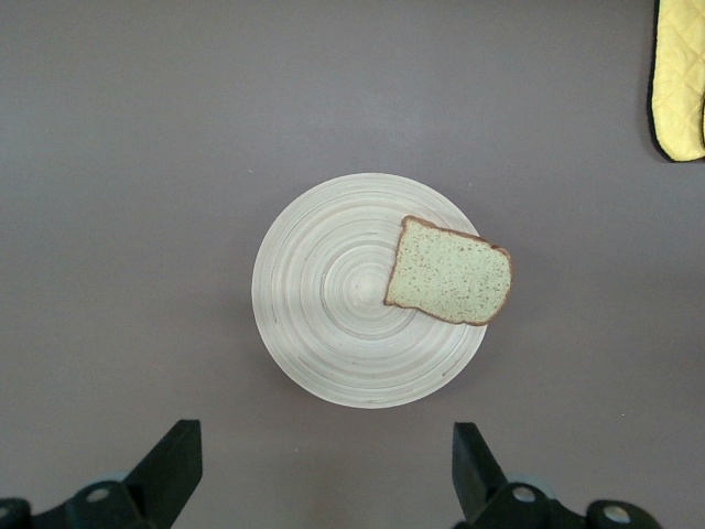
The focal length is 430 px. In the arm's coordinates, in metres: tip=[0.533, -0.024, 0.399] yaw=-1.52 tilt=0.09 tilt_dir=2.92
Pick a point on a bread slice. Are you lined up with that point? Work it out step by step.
Bread slice: pixel (452, 276)
Spot straight below the gripper: (355, 264)
Offset right in the image ≈ 0.118 m
Offset up in the image ≈ -0.009 m
Image right, in the arm's axes = (cos(yaw), sin(yaw)) = (cos(-1.52), sin(-1.52)) = (0.051, -0.999)
Image up, in the arm's axes = (-sin(yaw), cos(yaw)) = (0.999, 0.051)
Move = offset right × image right + offset up × image up = 0.118 × (0.051, -0.999) + (-0.009) × (0.999, 0.051) = (-0.003, -0.118) m
Target = tip + move = (0.533, -0.024) + (-0.003, -0.118) = (0.530, -0.142) m
Length of the move = √((-0.003)² + (-0.118)²) = 0.118 m
Lined up (within 0.02 m)? 0.118 ≥ 0.02, so no
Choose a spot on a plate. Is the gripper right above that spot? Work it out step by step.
Plate: pixel (358, 352)
Spot straight below the gripper: (355, 264)
Offset right in the image ≈ 0.002 m
Offset up in the image ≈ -0.115 m
Image right, in the arm's axes = (cos(yaw), sin(yaw)) = (cos(-1.52), sin(-1.52)) = (0.051, -0.999)
Image up, in the arm's axes = (-sin(yaw), cos(yaw)) = (0.999, 0.051)
Move = offset right × image right + offset up × image up = 0.002 × (0.051, -0.999) + (-0.115) × (0.999, 0.051) = (-0.115, -0.008) m
Target = tip + move = (0.533, -0.024) + (-0.115, -0.008) = (0.418, -0.032) m
Length of the move = √((-0.115)² + (-0.008)²) = 0.115 m
Lined up (within 0.02 m)? 0.115 ≥ 0.02, so no
